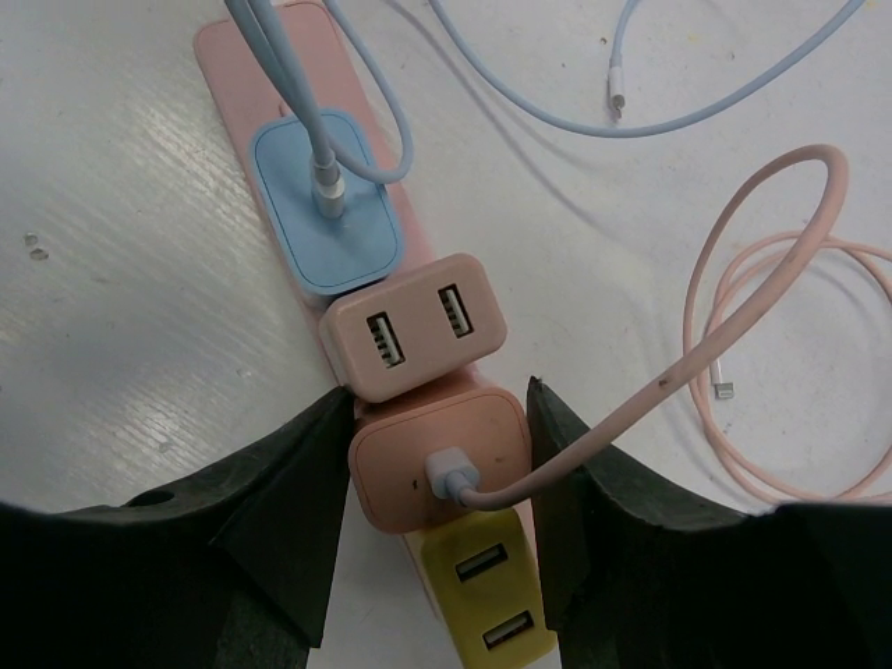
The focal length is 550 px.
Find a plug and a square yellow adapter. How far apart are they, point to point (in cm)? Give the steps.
Plug: pixel (407, 331), depth ≈ 12.0 cm
Square yellow adapter: pixel (475, 563), depth ≈ 12.5 cm
Offset across the image ≈ 5.6 cm
Depth offset = 12.5 - 12.0 = 0.5 cm
Total distance = sqrt(offset across the image^2 + depth offset^2) = sqrt(5.6^2 + 0.5^2) = 5.6 cm
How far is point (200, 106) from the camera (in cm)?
17.8
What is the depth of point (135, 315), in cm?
17.1
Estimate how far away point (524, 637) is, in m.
0.13
